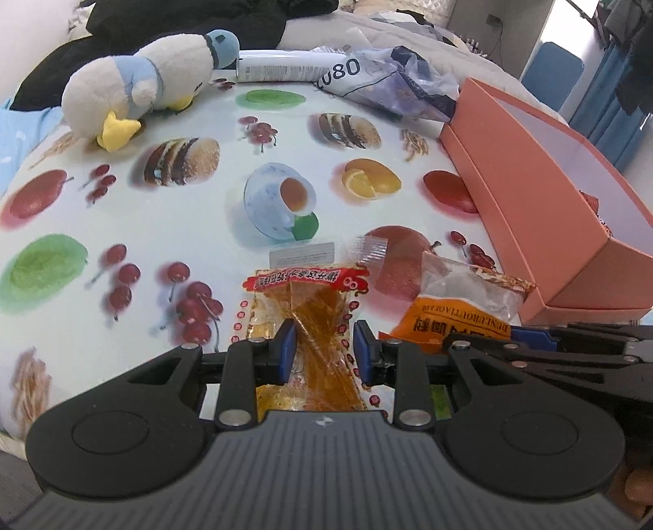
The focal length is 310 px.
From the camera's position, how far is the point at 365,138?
38.4 cm

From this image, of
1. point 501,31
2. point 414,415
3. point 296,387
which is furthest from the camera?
point 501,31

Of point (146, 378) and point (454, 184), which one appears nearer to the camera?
point (146, 378)

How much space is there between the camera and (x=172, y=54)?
27.9 centimetres

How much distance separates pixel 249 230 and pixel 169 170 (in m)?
0.125

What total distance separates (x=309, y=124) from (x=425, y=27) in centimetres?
113.0

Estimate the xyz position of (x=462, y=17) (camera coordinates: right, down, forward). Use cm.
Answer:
(90.4, -159.4, 141.0)

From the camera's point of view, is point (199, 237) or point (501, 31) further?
point (501, 31)

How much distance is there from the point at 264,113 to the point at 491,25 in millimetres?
2136

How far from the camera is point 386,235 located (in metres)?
0.273

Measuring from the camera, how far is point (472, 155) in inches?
13.79

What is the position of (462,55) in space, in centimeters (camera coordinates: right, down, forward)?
(47.6, -70.7, 82.3)

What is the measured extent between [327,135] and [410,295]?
0.783ft

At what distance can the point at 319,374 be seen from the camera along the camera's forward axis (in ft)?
0.435

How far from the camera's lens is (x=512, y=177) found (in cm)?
26.9

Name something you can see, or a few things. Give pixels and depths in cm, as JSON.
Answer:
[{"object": "white tube", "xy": [285, 70], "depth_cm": 43.9}, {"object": "orange packet", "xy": [457, 309], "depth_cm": 15.9}, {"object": "crumpled plastic bag", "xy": [392, 81], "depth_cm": 38.8}, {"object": "plush penguin", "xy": [142, 85], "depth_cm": 25.1}, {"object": "food-print cloth", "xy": [203, 228], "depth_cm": 23.8}]

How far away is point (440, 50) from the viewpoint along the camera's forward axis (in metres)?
0.720

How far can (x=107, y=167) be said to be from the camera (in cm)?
26.5
